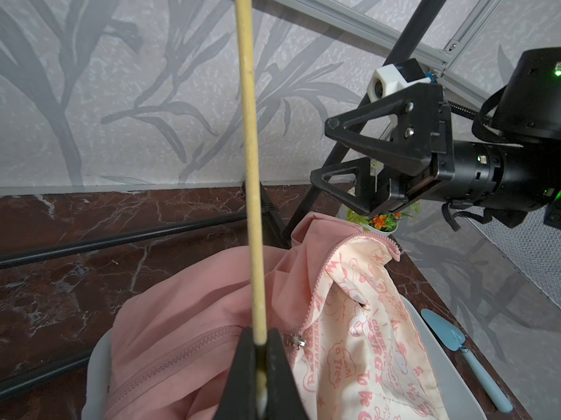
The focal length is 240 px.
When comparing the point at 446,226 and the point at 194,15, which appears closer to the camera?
the point at 194,15

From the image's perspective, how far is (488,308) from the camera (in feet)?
2.004

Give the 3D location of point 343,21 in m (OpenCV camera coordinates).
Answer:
(0.111, -0.314, 0.425)

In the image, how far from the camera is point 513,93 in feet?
0.680

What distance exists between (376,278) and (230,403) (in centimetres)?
31.3

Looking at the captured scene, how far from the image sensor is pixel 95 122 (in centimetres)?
39.7

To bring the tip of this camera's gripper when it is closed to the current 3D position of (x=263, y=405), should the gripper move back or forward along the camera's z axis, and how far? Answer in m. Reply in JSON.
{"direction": "back", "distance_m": 0.029}

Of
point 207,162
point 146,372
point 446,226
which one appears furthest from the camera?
point 446,226

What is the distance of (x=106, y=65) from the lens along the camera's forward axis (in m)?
0.349

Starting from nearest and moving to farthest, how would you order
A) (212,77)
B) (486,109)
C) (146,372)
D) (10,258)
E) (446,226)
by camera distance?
(146,372), (486,109), (10,258), (212,77), (446,226)

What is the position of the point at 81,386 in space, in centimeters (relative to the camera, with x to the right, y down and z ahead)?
(-24.8, 20.6, 28.0)

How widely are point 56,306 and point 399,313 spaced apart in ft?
1.582

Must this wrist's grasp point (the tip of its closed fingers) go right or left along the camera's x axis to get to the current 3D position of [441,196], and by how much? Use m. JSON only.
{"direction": "right", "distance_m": 0.157}

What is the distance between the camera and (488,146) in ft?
0.738

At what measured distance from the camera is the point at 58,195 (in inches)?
16.28

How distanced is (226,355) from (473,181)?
0.849ft

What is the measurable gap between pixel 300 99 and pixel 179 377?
0.536 metres

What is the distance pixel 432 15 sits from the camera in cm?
25.8

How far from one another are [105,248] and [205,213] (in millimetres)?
195

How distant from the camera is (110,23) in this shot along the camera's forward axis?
31.9 cm

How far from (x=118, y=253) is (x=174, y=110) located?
0.880 feet

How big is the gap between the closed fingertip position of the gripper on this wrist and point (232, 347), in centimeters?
13.3

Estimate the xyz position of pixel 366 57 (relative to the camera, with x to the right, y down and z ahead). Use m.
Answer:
(0.194, -0.326, 0.550)

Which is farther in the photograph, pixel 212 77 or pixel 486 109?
pixel 212 77

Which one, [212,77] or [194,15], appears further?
[212,77]

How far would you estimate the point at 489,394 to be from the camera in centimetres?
50.0

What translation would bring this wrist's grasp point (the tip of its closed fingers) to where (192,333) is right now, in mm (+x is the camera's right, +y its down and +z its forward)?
(-74, 54, 112)
